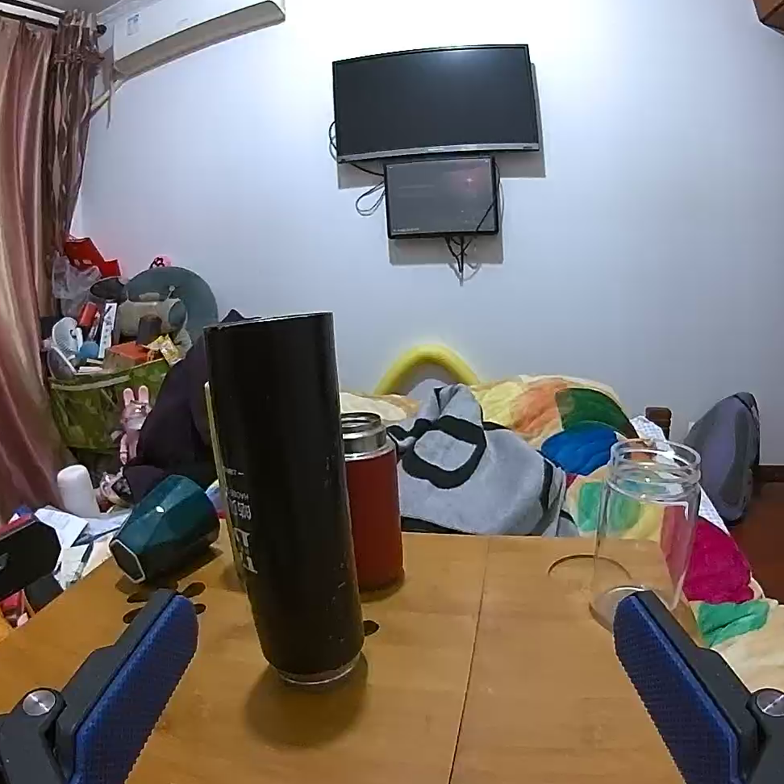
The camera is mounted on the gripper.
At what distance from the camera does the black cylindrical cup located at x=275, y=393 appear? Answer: about 21.1 centimetres
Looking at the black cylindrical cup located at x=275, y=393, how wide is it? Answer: about 6.0 centimetres
